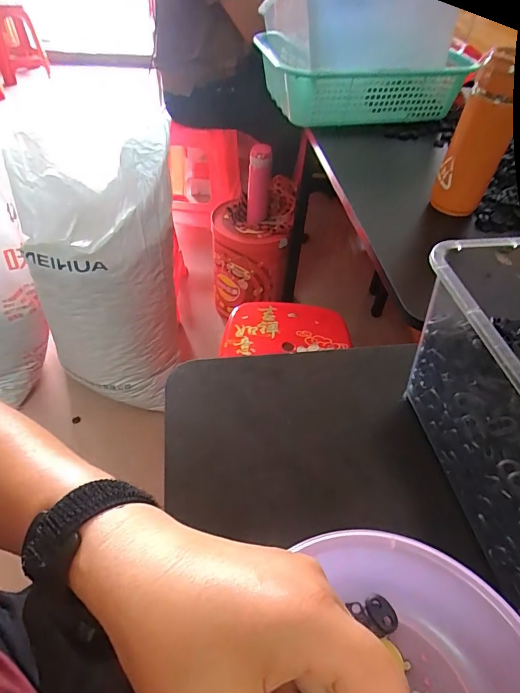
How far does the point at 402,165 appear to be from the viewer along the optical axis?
34.03 inches

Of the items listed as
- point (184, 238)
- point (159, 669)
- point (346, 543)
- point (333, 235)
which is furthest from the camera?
point (333, 235)

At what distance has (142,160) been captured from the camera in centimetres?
83.0

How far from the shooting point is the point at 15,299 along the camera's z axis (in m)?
1.01

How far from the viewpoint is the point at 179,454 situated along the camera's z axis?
0.35 m

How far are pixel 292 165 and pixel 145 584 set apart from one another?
3.922 feet

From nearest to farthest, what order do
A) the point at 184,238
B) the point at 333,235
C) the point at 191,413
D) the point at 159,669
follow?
the point at 159,669
the point at 191,413
the point at 184,238
the point at 333,235

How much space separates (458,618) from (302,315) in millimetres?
664

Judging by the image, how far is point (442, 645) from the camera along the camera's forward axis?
0.25 meters

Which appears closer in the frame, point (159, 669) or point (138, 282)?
point (159, 669)

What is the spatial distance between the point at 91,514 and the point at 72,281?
0.76 m

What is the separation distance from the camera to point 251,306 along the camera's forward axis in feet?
2.92

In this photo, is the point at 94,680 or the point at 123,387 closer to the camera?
the point at 94,680

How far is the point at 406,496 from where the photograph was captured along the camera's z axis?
344 millimetres

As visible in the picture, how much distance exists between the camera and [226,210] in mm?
1235

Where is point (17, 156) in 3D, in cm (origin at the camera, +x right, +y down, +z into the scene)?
(-45.5, -35.7, 78.4)

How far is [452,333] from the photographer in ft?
1.05

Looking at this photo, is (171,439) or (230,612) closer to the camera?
(230,612)

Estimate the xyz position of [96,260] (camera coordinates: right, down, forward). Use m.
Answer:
(-0.325, -0.171, 0.827)

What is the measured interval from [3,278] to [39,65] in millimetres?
1922

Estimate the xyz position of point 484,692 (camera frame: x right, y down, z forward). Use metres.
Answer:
(0.126, 0.194, 0.235)

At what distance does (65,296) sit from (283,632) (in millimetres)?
877

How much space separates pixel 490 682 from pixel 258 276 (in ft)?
3.67
